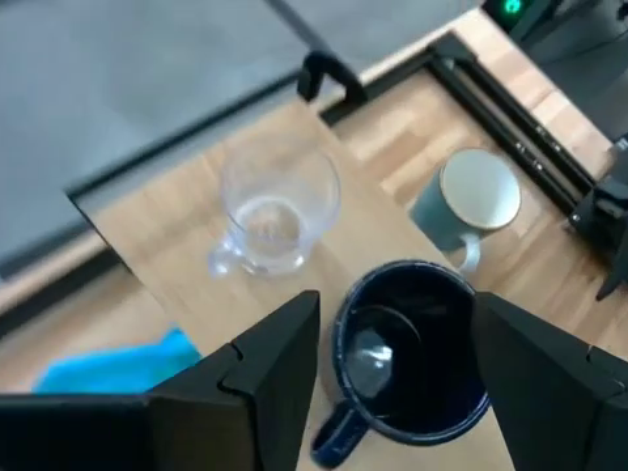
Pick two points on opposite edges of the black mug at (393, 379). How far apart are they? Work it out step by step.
Real size ≈ 9.5 cm
Endpoints: (379, 269), (402, 442)
Size in pixels = √((402 − 379)² + (442 − 269)²) = 175 px
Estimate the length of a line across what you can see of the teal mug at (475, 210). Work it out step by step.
Real size ≈ 8.0 cm
Endpoints: (433, 179), (499, 228)
Size in pixels = √((499 − 433)² + (228 − 179)²) = 82 px
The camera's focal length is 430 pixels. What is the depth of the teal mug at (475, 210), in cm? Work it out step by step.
Depth = focal length × real size / size in pixels = 430 × 8.0 / 82 = 42.0 cm
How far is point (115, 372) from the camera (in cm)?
38.9
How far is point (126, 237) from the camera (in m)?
0.304
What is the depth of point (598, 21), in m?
2.162
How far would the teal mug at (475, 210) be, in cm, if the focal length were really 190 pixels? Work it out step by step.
Depth = focal length × real size / size in pixels = 190 × 8.0 / 82 = 18.5 cm
